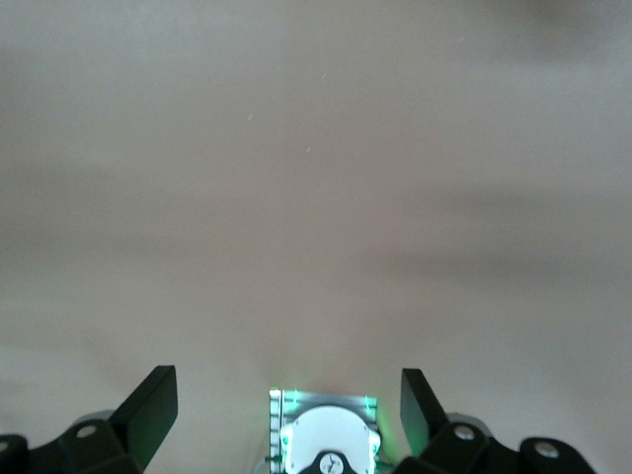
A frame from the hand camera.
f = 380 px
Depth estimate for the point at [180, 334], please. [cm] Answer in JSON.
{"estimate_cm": 65.9}
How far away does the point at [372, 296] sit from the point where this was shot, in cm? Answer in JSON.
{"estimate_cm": 61.3}
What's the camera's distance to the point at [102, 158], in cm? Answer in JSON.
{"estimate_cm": 55.0}
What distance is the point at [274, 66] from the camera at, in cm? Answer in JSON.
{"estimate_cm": 49.4}
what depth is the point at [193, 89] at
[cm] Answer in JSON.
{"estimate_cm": 50.9}
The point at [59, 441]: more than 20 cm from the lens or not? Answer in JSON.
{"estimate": false}
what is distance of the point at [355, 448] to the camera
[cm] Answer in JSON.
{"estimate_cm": 64.0}
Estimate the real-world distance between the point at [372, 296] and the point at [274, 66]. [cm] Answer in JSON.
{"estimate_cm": 36.8}
